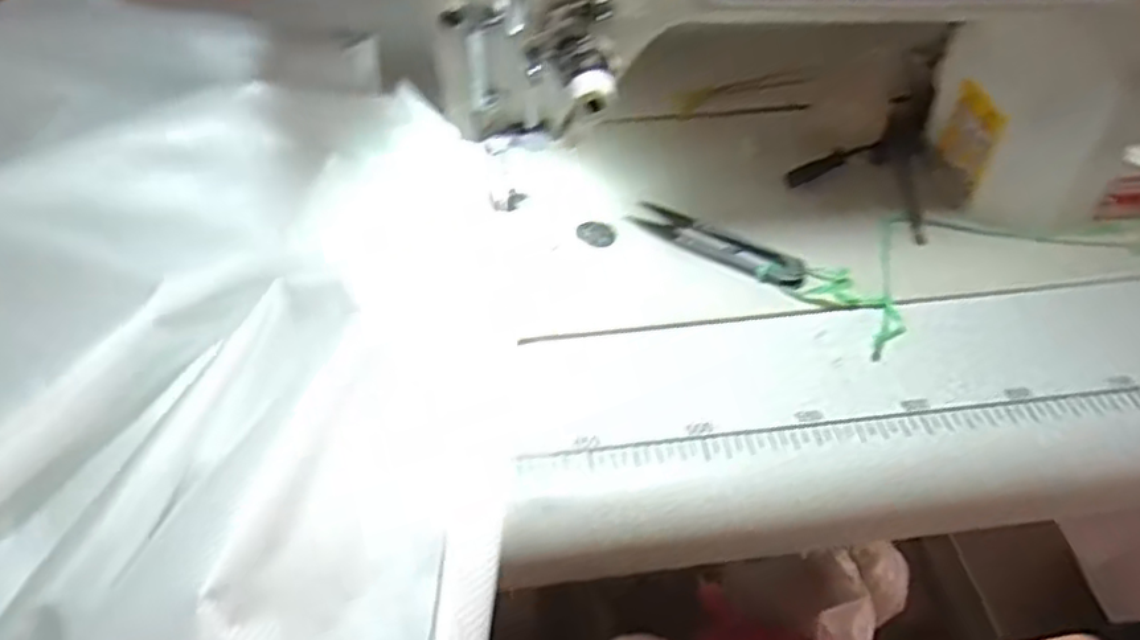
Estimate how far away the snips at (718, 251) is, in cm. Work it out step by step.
Opposite edges: (630, 216), (802, 284)
True size ≈ 9.9 cm
Apparent size = √((802 − 630)² + (284 − 216)²) = 185 px
Focal length ≈ 830 px
Distance = focal length × true size ÷ apparent size = 830 × 9.9 ÷ 185 = 44.4 cm
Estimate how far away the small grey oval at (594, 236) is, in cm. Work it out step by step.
Opposite edges: (576, 229), (616, 238)
True size ≈ 2.3 cm
Apparent size = √((616 − 576)² + (238 − 229)²) = 41 px
Distance = focal length × true size ÷ apparent size = 830 × 2.3 ÷ 41 = 46.6 cm
